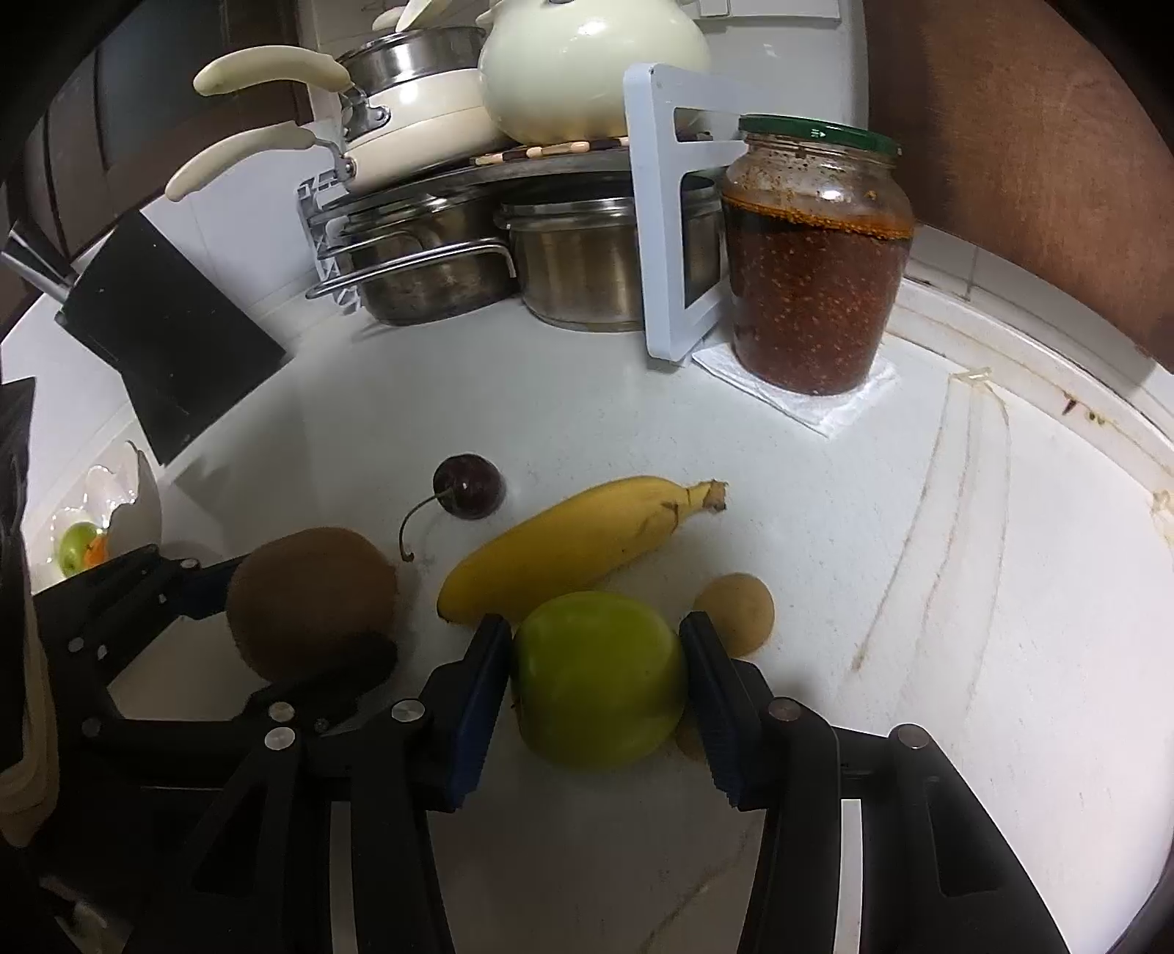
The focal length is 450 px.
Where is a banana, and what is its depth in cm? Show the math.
Position in the image: (579, 547)
Endpoints: (559, 503), (599, 582)
Span in pixels = √((599 - 559)² + (582 - 503)²) = 89 px
Physical span ≈ 2.9 cm
Distance = focal length × physical span / span in pixels = 450 × 2.9 / 89 = 14.7 cm
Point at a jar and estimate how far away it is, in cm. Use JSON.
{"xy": [819, 265], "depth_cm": 16.3}
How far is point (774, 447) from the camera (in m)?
0.200
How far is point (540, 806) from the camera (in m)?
0.110
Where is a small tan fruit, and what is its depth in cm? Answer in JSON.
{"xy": [737, 613], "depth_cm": 13.4}
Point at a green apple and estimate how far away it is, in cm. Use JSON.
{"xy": [599, 678], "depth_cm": 9.3}
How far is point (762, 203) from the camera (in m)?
0.159
